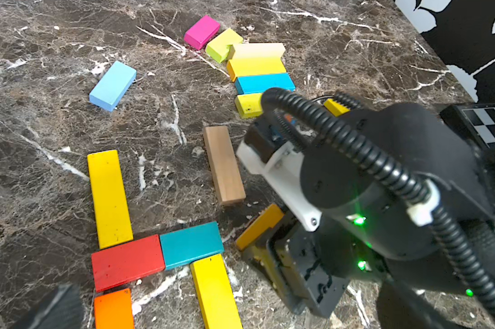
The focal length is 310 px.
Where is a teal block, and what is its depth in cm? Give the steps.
Location: (191, 245)
Opposite edges: (162, 253), (220, 238)
Apparent size = sqrt((220 - 162)^2 + (253 - 238)^2) = 60 px
True size ≈ 5.8 cm
Distance = focal length * true size / apparent size = 310 * 5.8 / 60 = 30.0 cm
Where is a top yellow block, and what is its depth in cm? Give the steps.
Location: (108, 198)
Opposite edges: (100, 152), (117, 244)
Apparent size = sqrt((117 - 100)^2 + (244 - 152)^2) = 94 px
True size ≈ 8.9 cm
Distance = focal length * true size / apparent size = 310 * 8.9 / 94 = 29.4 cm
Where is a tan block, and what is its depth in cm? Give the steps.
Location: (223, 165)
Opposite edges: (213, 125), (233, 204)
Apparent size = sqrt((233 - 213)^2 + (204 - 125)^2) = 81 px
True size ≈ 9.3 cm
Distance = focal length * true size / apparent size = 310 * 9.3 / 81 = 35.6 cm
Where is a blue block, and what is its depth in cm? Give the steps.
Location: (112, 86)
Opposite edges: (98, 106), (127, 65)
Apparent size = sqrt((127 - 98)^2 + (106 - 65)^2) = 50 px
True size ≈ 6.2 cm
Distance = focal length * true size / apparent size = 310 * 6.2 / 50 = 38.4 cm
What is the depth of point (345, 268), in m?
0.226
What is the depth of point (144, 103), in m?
0.385
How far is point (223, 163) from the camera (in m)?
0.358
